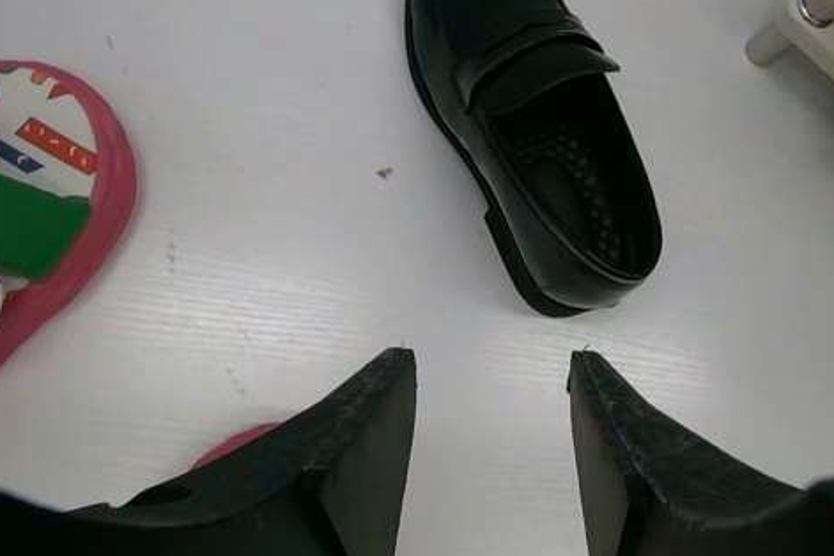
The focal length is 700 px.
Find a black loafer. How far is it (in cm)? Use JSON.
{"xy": [507, 68], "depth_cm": 38.3}
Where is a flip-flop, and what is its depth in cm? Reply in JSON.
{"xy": [43, 162], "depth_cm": 35.6}
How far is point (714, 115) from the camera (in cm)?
50.1
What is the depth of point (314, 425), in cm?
9.9
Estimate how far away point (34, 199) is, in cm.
33.7
